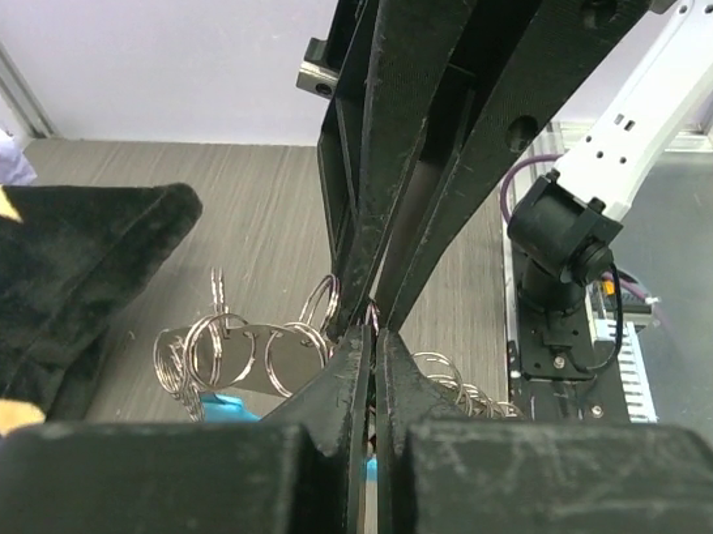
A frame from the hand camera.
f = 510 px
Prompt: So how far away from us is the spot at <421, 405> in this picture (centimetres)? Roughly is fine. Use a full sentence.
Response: From where the picture was taken, the spot at <421, 405> is about 9 centimetres away.

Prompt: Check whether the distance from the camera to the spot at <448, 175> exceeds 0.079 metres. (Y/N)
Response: Y

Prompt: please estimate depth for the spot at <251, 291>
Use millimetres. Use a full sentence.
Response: The camera sees the spot at <251, 291> at a depth of 582 millimetres.

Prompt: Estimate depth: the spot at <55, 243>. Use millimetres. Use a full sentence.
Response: The range from the camera to the spot at <55, 243> is 418 millimetres.

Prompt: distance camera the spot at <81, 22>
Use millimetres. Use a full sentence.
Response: The estimated depth of the spot at <81, 22> from the camera is 711 millimetres.

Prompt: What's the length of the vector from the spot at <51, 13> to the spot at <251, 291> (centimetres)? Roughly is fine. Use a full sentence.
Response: The distance separating the spot at <51, 13> and the spot at <251, 291> is roughly 49 centimetres.

